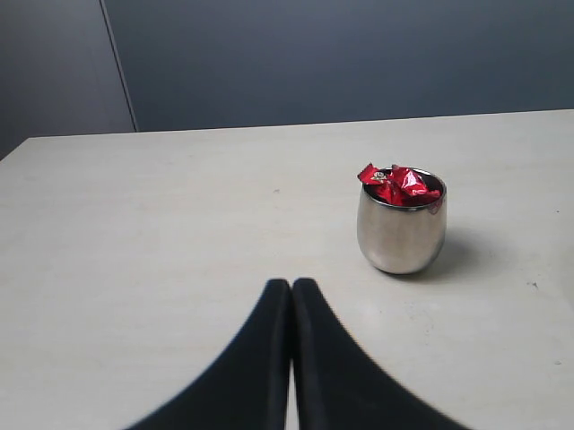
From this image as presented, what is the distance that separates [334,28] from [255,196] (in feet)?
1.70

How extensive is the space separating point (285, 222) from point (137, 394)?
23.2 cm

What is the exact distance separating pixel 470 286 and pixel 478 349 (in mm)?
71

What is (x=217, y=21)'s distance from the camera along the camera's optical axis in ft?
2.97

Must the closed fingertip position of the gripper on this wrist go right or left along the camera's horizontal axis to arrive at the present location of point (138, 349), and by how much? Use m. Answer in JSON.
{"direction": "left", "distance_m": 0.118}

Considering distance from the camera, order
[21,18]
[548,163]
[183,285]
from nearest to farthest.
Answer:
[183,285]
[548,163]
[21,18]

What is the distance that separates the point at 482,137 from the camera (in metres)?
0.66

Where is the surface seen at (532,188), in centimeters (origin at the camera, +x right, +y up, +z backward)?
(29.3, 0.8, -52.9)

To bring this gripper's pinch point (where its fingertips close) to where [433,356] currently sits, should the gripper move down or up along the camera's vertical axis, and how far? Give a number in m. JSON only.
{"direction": "down", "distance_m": 0.089}

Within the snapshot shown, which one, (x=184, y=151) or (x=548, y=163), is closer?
(x=548, y=163)

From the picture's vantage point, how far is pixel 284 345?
0.296 ft

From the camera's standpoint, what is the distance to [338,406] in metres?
0.06

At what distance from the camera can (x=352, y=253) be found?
44.0 cm

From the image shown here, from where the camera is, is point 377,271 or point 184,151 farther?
point 184,151

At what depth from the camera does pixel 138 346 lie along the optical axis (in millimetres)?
357

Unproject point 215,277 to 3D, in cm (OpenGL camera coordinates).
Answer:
(-6.7, -7.9, -42.2)

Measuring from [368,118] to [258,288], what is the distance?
71.2cm

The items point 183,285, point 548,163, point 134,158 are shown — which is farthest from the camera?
point 134,158

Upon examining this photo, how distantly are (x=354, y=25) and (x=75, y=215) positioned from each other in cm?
65.5

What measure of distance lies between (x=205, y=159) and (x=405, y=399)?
0.60m

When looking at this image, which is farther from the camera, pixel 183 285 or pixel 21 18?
pixel 21 18

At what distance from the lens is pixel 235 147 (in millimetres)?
675

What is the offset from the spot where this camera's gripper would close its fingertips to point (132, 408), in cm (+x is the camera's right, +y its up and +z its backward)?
(-10.8, -11.6, -18.9)

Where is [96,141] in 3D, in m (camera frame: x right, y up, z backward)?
(-0.307, 0.088, -0.722)

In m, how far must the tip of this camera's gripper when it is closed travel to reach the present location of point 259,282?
0.30

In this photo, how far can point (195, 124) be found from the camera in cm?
103.9

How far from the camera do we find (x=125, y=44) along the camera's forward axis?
930 millimetres
